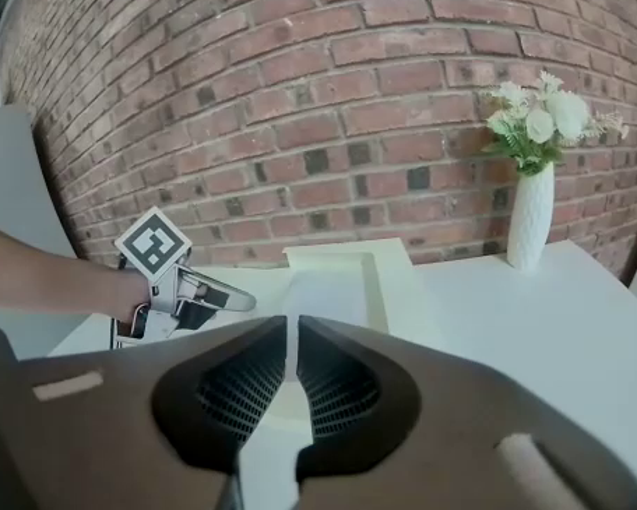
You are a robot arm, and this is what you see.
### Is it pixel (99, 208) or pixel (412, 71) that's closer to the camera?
pixel (412, 71)

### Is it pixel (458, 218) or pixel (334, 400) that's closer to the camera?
pixel (334, 400)

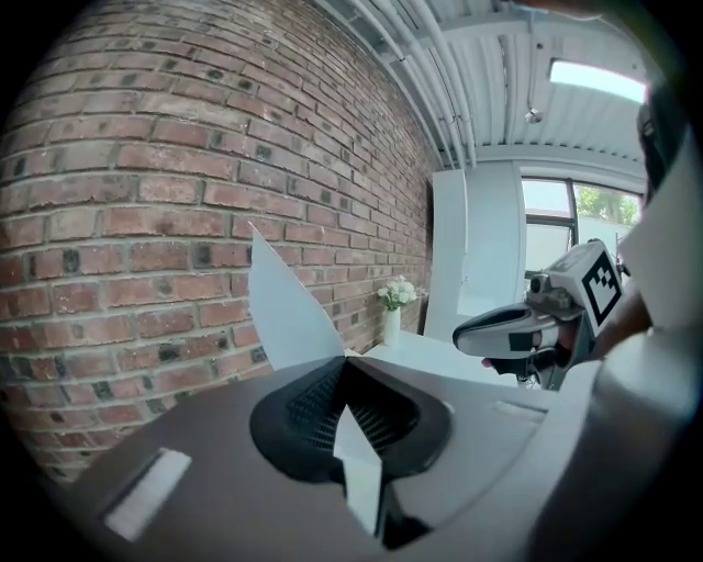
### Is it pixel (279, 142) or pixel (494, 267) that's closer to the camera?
pixel (279, 142)

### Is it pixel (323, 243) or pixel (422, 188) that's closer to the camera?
pixel (323, 243)

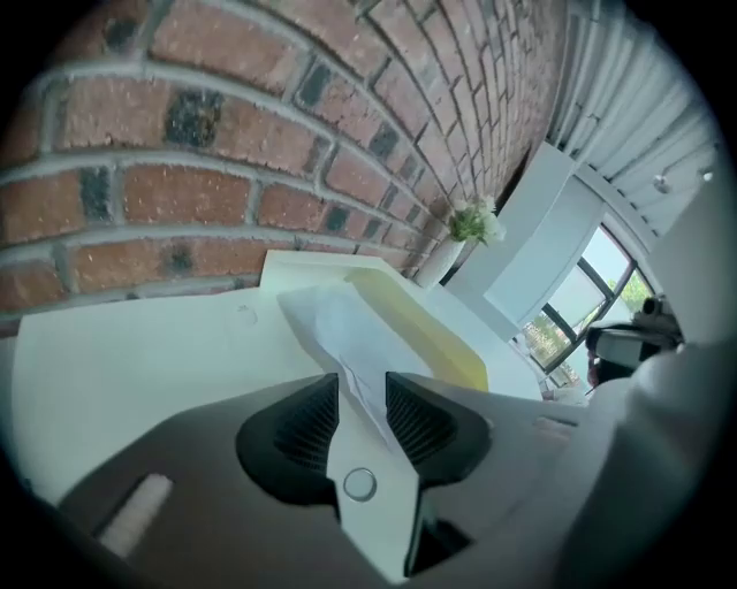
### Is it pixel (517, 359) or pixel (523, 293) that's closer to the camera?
pixel (517, 359)

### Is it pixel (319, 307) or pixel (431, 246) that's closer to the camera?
pixel (319, 307)

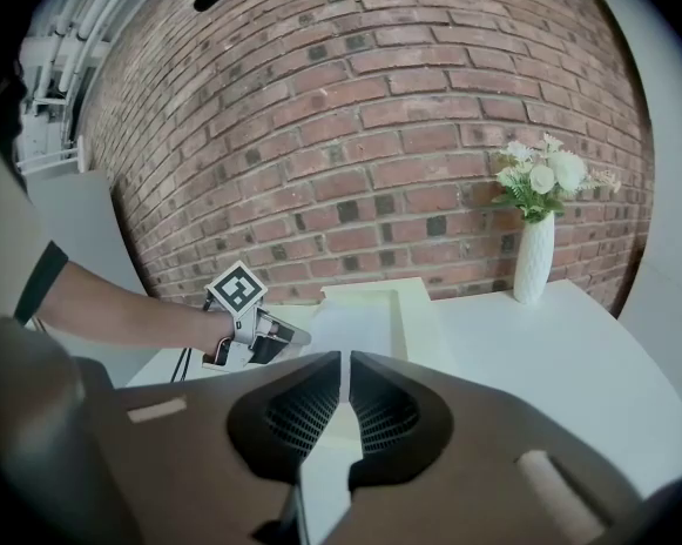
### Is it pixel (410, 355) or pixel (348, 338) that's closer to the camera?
pixel (410, 355)

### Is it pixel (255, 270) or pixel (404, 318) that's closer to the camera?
pixel (404, 318)

